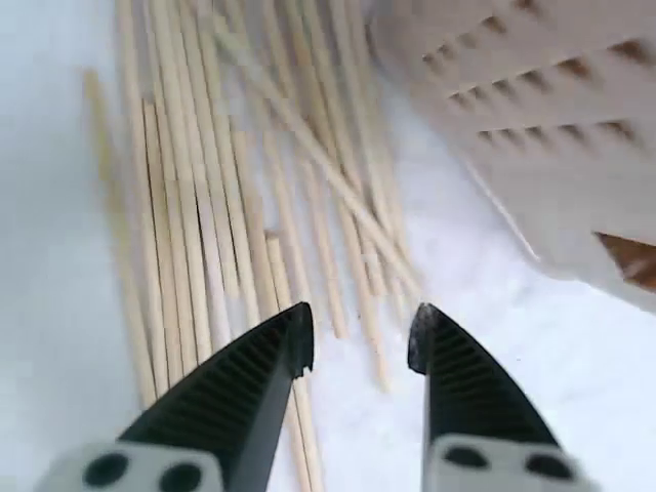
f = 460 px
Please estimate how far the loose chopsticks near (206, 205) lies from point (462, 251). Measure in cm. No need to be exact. 12 cm
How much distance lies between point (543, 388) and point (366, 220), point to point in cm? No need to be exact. 13 cm
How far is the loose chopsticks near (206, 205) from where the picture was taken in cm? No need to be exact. 20 cm
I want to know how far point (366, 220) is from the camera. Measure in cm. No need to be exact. 21 cm
